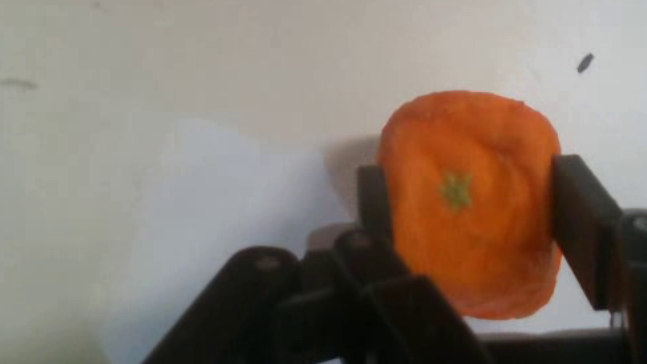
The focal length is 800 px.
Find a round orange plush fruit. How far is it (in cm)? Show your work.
Location: (470, 204)
Opposite edges: (467, 91), (469, 316)
Size in the image = √((469 - 467)² + (316 - 91)²) = 225 px
Real size ≈ 5.3 cm
Distance = focal length · real size / size in the image = 800 · 5.3 / 225 = 18.8 cm
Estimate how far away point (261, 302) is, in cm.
12.0
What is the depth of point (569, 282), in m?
0.264
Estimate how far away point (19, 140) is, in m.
0.257
